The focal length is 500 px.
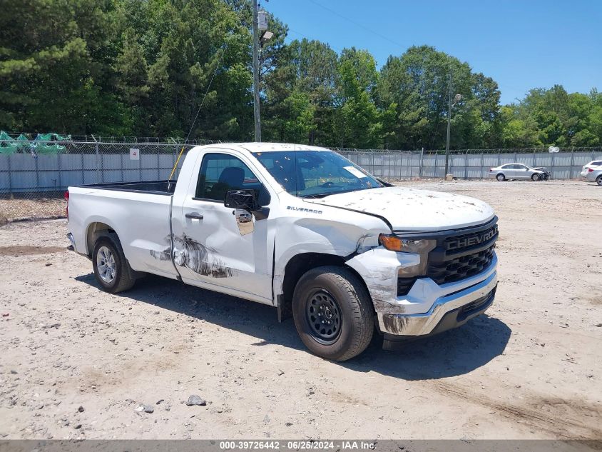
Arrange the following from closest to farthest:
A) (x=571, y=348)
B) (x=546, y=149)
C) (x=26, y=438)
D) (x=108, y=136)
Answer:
(x=26, y=438) → (x=571, y=348) → (x=108, y=136) → (x=546, y=149)

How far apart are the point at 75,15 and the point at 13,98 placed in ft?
17.2

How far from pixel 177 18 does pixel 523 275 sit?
122 ft

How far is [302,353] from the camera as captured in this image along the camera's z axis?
4832mm

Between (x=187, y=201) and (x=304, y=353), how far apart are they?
2.18 metres

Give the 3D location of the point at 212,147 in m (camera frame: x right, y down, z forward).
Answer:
(-1.00, -0.89, 5.66)

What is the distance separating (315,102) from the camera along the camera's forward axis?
6450 centimetres

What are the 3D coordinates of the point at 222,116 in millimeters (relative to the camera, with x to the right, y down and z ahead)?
(-6497, -8997, 40942)

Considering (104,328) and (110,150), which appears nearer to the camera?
(104,328)

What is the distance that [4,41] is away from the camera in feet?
75.3

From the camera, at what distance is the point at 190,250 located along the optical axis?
18.3ft

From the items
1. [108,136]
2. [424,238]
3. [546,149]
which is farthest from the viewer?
[546,149]

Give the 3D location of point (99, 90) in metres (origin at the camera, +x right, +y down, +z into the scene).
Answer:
(-13.57, -9.13, 33.45)

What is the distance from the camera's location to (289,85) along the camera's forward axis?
51.9 metres

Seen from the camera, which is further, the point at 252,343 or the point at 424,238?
the point at 252,343

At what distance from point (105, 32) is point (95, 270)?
25910mm

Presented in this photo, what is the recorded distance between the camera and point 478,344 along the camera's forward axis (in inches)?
198

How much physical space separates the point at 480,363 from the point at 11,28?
2591 cm

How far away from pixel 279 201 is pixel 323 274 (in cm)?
88

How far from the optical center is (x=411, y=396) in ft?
13.1

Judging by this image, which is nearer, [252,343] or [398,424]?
[398,424]

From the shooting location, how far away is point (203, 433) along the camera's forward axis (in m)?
3.48

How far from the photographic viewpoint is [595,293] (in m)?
6.83
